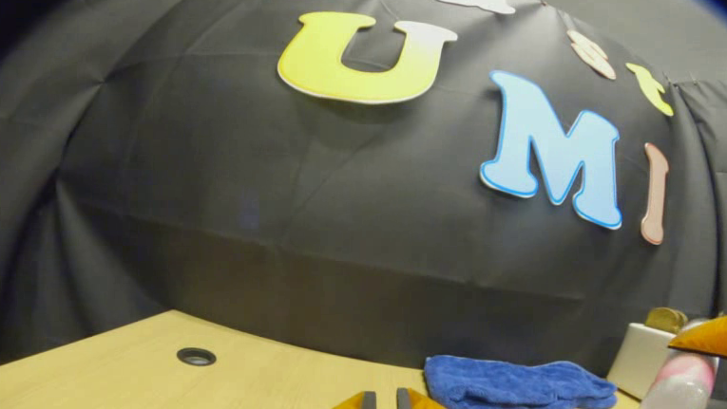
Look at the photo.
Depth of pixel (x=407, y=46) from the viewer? 56.6 cm
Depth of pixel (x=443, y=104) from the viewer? 54.4 cm
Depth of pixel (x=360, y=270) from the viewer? 47.4 cm
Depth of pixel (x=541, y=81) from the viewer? 57.6 cm
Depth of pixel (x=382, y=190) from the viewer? 50.0 cm
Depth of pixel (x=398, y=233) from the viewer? 48.6 cm
